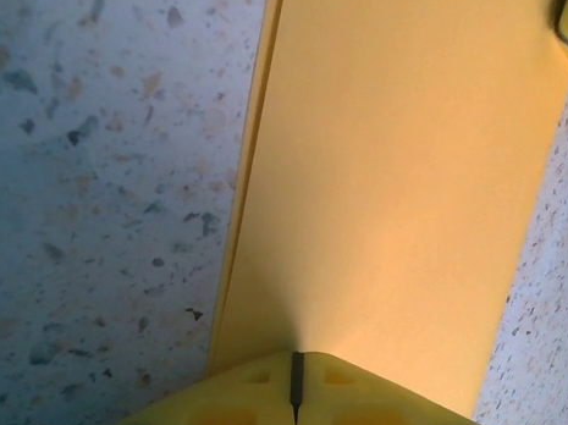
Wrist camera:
**Question:** Need depth of the point at (246, 70) from the camera. (in cm)
**Answer:** 6.6

**Question:** Need depth of the point at (175, 373) from the camera. (in cm)
**Answer:** 7.7

**Question:** Need depth of the point at (9, 399) from the camera. (in cm)
**Answer:** 6.2

**Question:** Need depth of the point at (222, 217) from the camera. (in cm)
**Answer:** 7.3

**Question:** Need depth of the point at (249, 90) from the camera. (in cm)
**Answer:** 6.8

**Question:** Need depth of the point at (457, 374) from the camera. (in cm)
**Answer:** 14.4

**Question:** How far away from the viewer does the point at (561, 210) sit? (in cm)
**Answer:** 15.0

